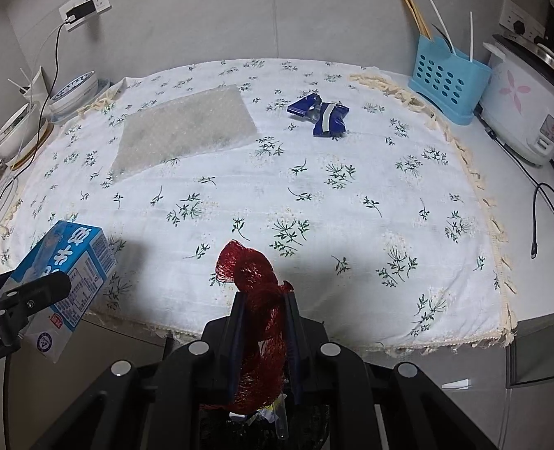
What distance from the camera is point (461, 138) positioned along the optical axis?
0.347m

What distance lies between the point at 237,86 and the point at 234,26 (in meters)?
0.176

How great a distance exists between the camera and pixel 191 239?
252mm

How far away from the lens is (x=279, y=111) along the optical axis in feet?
1.216

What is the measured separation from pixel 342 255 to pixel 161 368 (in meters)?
0.202

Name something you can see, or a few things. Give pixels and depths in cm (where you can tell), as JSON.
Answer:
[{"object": "blue wrapper", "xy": [324, 117], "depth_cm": 32.1}, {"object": "counter", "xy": [540, 283]}, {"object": "floral cloth", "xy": [302, 217], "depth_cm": 26.1}]

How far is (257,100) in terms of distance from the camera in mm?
395

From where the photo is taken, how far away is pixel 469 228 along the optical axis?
243 mm

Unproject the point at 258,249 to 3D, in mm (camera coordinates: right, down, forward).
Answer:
(-17, 24, 244)

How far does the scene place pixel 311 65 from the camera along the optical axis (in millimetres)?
473

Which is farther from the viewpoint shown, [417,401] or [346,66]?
[346,66]

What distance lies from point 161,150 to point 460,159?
0.452 metres

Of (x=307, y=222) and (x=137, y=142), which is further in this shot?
(x=137, y=142)

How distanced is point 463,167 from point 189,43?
60.9cm

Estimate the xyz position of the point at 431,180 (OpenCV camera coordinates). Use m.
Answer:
(0.203, -0.060, 0.286)

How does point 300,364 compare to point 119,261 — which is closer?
point 300,364

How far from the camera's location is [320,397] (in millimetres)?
60

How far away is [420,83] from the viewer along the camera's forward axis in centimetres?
40.5
